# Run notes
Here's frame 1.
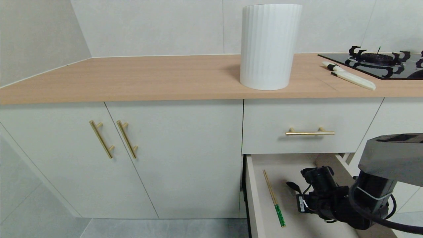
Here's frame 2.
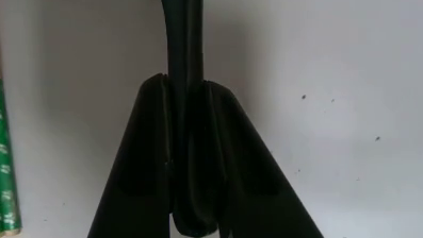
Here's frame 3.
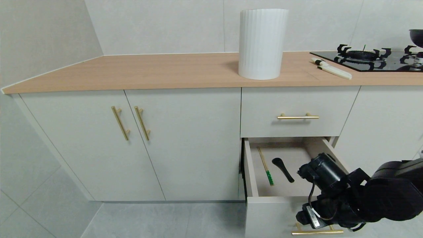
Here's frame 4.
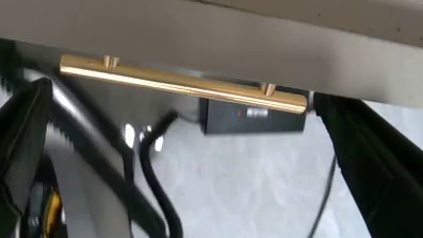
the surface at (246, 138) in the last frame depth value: 734 millimeters
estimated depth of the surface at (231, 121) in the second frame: 104 millimeters
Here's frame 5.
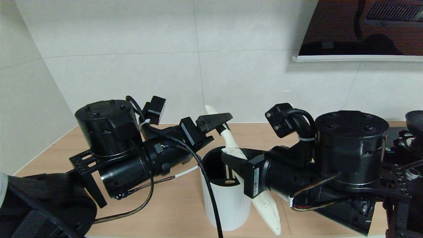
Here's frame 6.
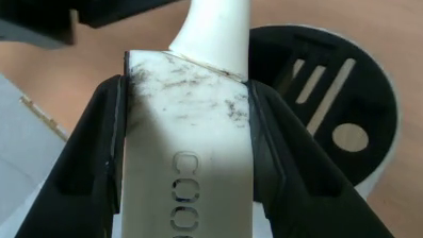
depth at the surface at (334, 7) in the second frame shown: 175 millimeters
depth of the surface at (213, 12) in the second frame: 165 millimeters
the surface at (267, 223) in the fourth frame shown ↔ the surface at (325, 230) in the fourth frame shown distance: 155 millimeters
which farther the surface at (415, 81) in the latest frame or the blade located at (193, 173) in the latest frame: the surface at (415, 81) in the latest frame
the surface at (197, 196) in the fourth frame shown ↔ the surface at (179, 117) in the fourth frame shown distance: 199 millimeters
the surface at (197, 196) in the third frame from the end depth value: 768 millimeters
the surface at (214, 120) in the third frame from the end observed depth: 671 millimeters
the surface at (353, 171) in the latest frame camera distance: 216 millimeters
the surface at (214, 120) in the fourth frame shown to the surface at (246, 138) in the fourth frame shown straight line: 97 millimeters
